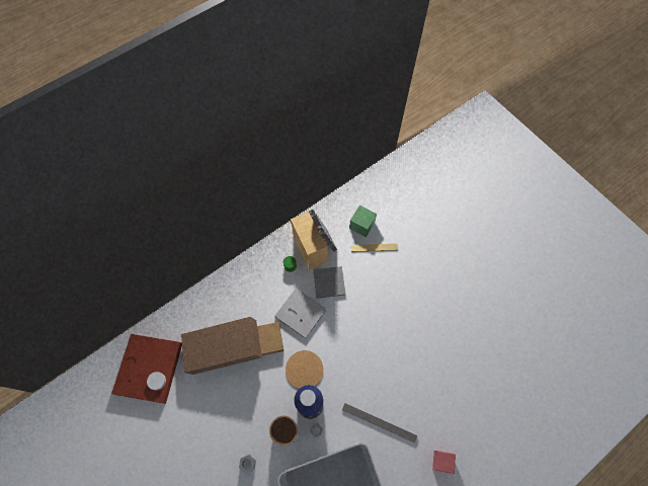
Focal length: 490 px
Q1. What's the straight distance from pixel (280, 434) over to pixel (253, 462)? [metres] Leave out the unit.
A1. 0.079

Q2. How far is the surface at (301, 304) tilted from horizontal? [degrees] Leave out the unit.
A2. 0

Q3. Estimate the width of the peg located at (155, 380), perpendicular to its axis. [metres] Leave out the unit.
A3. 0.038

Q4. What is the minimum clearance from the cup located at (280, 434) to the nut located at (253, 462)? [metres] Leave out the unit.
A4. 0.057

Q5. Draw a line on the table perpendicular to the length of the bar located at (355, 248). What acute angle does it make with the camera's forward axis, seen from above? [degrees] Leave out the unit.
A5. 2

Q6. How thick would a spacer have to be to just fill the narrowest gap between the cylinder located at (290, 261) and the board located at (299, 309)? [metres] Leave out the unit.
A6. 0.047

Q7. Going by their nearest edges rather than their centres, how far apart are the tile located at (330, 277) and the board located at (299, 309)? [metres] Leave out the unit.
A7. 0.009

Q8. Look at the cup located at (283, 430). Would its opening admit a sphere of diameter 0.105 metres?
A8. no

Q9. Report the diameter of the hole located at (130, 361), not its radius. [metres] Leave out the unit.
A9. 0.023

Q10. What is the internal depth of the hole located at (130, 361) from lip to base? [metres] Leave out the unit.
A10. 0.003

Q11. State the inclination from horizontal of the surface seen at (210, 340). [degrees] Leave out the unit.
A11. 12

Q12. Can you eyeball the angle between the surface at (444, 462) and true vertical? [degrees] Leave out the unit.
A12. 90

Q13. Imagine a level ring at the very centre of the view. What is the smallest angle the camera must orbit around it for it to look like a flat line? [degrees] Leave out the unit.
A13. 67

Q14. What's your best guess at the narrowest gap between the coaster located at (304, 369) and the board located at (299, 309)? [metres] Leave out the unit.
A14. 0.027

